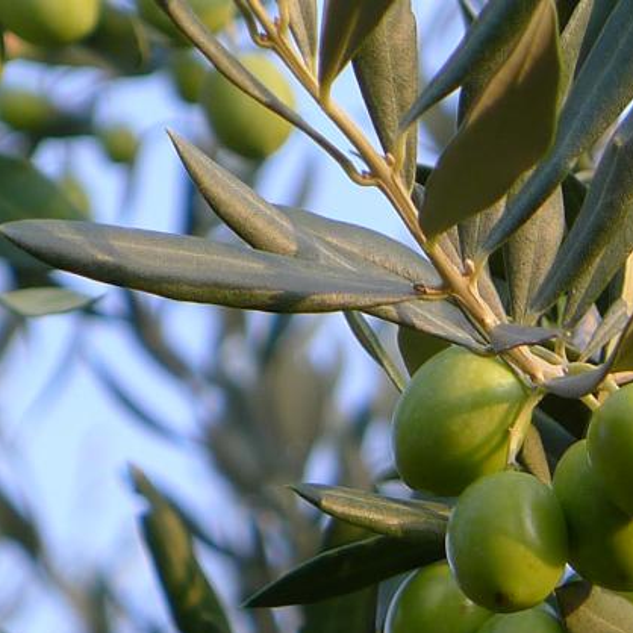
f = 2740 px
the dark green leaf seen at <200, 270> z distance from camera - 35 cm
